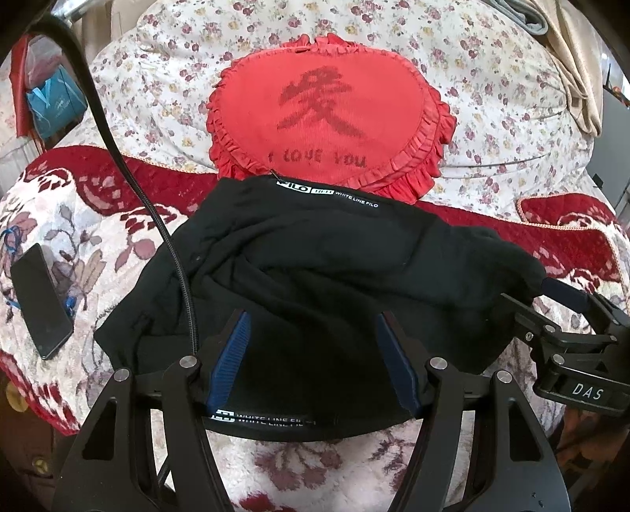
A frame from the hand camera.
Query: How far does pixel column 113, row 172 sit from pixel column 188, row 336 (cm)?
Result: 36.7 centimetres
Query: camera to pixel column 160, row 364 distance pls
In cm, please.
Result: 14.7 centimetres
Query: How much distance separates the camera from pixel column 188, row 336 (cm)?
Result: 16.8 centimetres
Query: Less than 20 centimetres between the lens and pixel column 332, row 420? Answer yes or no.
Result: yes
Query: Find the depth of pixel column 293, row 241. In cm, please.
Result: 22.1 centimetres
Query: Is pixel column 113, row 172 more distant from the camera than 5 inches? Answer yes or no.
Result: yes
